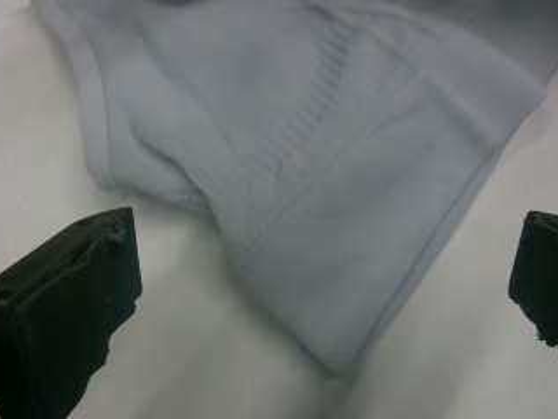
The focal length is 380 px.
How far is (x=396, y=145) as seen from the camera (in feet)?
0.574

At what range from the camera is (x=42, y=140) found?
220 mm

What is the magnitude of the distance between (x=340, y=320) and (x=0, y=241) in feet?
0.555

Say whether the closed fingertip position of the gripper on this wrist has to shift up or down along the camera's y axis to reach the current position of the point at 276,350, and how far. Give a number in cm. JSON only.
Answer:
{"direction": "down", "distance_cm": 5.0}

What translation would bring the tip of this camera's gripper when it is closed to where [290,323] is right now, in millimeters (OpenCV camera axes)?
(-8, 38, 36)

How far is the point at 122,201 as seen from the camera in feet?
0.643

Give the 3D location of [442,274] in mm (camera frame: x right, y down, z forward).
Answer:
(72, 29, 164)

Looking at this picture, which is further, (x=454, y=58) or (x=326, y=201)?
(x=454, y=58)

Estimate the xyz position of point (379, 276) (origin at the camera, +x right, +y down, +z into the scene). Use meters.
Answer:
(0.043, 0.029, 0.161)

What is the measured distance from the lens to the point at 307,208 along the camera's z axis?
162 mm

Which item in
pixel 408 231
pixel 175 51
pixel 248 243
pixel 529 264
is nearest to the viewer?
pixel 529 264

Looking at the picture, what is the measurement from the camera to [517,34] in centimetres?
22.2

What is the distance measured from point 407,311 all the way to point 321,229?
0.163 ft

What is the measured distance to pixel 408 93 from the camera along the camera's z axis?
0.180 meters

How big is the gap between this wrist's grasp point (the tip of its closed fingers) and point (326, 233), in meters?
0.051

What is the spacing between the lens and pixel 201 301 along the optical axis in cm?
16.8

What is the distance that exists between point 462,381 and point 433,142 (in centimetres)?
10.6

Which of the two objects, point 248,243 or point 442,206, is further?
point 442,206

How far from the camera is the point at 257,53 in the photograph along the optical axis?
0.188 metres

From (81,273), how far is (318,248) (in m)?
0.106

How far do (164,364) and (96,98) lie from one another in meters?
0.124

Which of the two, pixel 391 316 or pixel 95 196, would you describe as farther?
pixel 95 196

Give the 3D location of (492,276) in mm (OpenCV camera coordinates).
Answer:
(93, 29, 162)

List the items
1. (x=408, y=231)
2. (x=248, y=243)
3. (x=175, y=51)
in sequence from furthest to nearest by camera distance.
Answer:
(x=175, y=51) > (x=408, y=231) > (x=248, y=243)

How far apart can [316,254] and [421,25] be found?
130mm

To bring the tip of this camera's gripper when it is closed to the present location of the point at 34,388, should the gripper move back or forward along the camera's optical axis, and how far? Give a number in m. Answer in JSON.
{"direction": "back", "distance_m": 0.052}

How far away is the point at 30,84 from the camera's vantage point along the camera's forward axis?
244 mm
